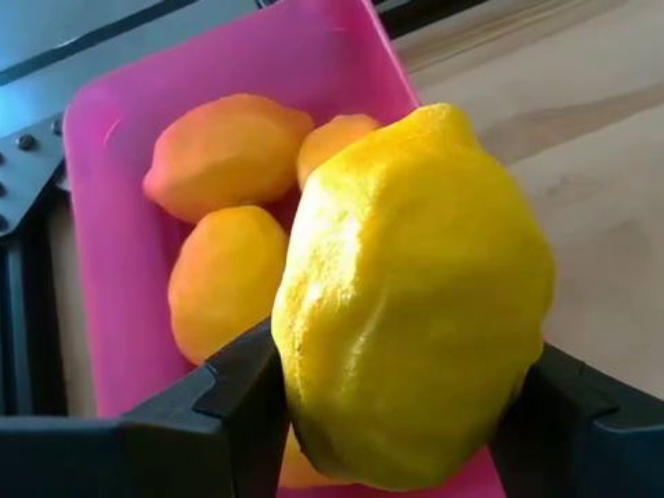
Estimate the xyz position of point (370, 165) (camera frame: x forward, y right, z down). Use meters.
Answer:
(0.071, 0.006, -0.013)

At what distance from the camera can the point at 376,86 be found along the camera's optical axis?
0.580 feet

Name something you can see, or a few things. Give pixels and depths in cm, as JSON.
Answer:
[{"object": "yellow lemon", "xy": [410, 299], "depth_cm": 6.4}]

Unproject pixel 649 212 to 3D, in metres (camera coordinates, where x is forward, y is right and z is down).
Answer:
(0.181, 0.132, -0.015)

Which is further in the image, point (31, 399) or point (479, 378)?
point (31, 399)

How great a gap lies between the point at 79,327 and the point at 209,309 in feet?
0.317

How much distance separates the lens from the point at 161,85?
0.588 feet

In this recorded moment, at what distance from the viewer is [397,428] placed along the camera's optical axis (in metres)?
0.068

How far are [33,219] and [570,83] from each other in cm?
26.5

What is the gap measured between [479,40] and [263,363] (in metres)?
0.214

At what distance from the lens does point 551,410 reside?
0.066 meters

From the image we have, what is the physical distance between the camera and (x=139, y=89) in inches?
7.07

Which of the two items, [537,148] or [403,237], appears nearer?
[403,237]

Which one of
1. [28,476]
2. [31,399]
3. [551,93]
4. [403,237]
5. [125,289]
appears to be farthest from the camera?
[551,93]

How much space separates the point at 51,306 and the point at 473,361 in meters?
0.211

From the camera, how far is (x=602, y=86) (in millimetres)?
204

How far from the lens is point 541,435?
69 millimetres

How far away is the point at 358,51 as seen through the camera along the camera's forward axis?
17.3cm
